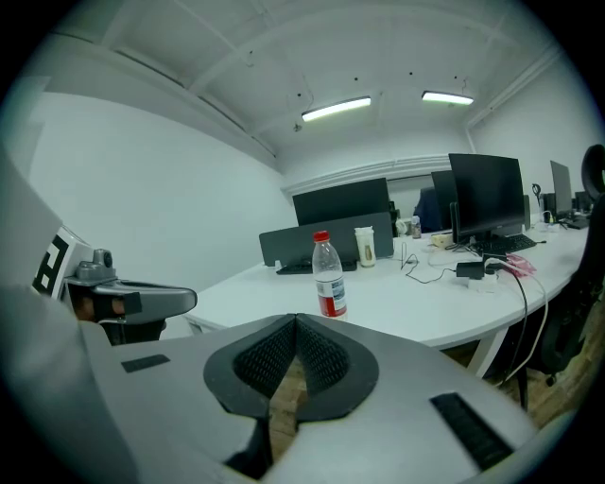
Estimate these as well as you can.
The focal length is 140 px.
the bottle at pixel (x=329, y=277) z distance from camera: 0.29 metres.
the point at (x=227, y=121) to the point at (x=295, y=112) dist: 1.24 metres.
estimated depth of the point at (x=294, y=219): 3.69 metres.
